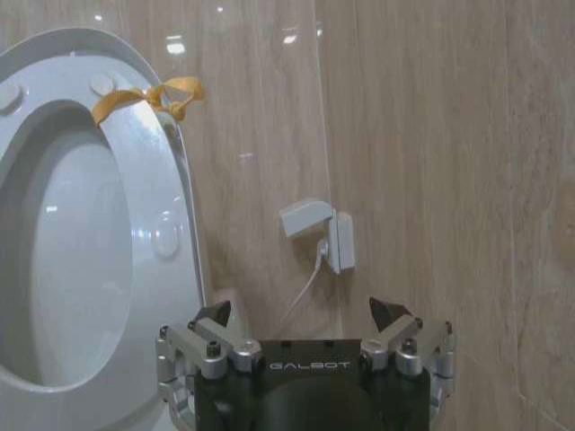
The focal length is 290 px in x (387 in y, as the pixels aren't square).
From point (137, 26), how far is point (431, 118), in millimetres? 719
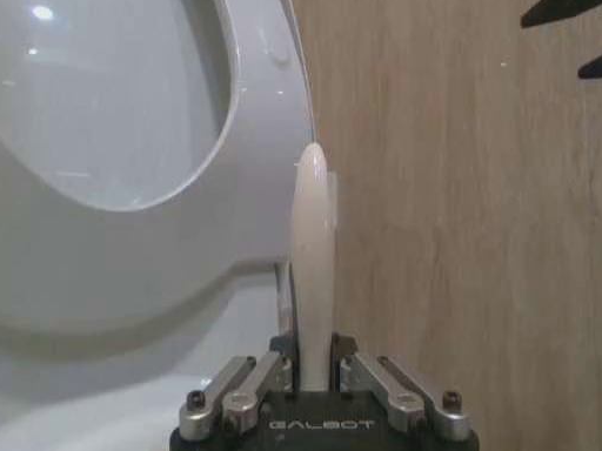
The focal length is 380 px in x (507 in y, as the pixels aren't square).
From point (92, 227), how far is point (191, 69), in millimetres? 178
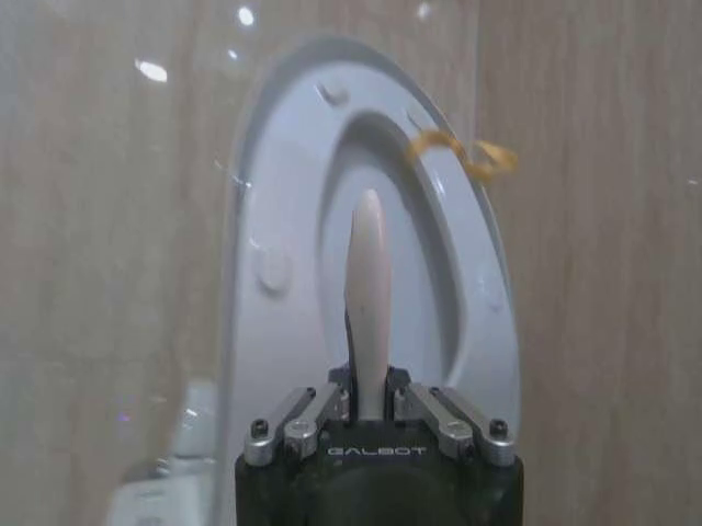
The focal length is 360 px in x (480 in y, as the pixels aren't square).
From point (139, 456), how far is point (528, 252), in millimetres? 823
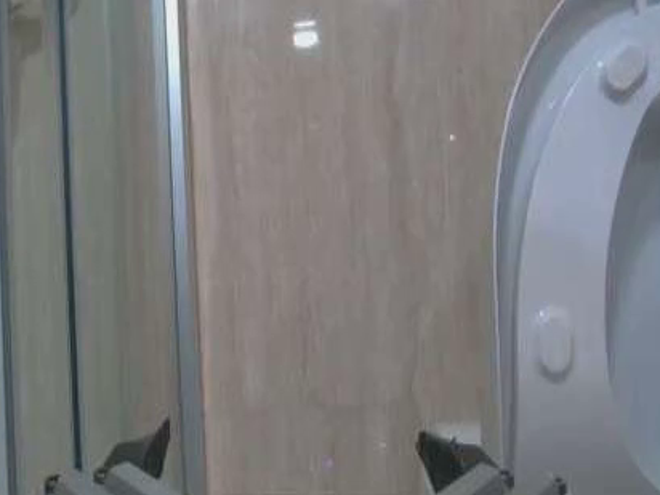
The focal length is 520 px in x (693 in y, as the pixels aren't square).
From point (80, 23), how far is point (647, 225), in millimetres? 666
